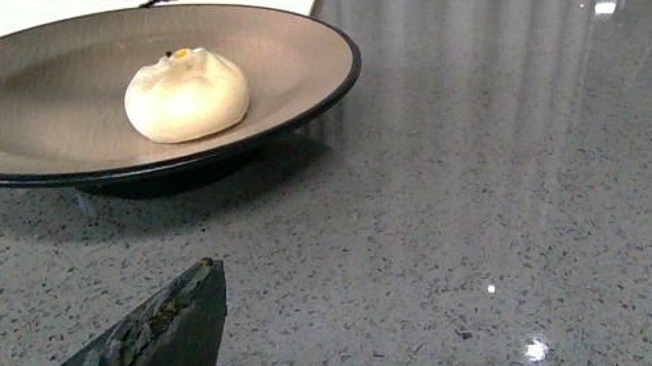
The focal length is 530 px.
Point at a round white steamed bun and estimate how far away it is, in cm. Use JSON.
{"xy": [189, 97], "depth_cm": 25.0}
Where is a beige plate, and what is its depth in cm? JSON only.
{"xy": [45, 123], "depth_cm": 28.1}
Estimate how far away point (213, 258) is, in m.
0.22
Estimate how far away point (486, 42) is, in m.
0.46
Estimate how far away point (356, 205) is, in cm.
25.1
